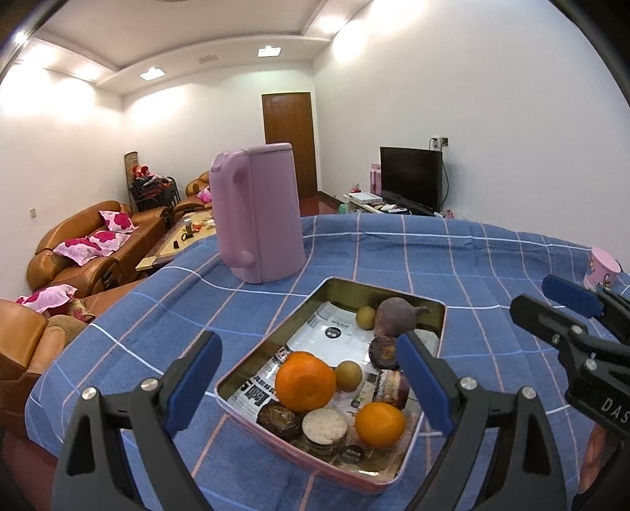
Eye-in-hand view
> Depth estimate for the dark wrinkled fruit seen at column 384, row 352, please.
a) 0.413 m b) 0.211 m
b
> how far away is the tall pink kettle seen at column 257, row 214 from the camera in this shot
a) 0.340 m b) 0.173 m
a
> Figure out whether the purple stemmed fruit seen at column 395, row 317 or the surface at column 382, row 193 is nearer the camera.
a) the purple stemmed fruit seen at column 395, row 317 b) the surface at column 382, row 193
a
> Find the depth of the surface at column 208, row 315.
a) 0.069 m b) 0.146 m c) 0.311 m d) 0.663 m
c
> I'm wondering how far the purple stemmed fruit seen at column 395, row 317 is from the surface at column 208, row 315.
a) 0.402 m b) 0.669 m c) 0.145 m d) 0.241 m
d
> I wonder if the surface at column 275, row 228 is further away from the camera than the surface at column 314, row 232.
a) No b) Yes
a
